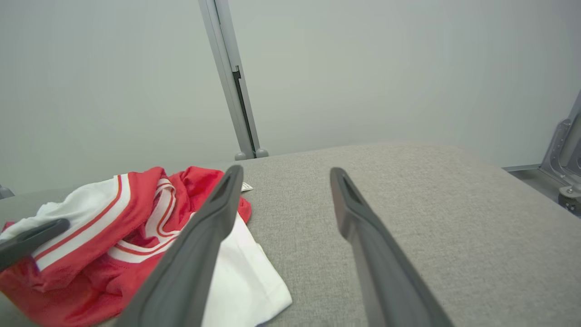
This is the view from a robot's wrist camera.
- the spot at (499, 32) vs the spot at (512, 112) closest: The spot at (499, 32)
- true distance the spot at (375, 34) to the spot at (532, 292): 57.3 cm
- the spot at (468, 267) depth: 18.1 cm
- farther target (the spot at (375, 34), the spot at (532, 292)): The spot at (375, 34)
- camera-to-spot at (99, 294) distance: 18.7 cm
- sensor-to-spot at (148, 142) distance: 69.4 cm
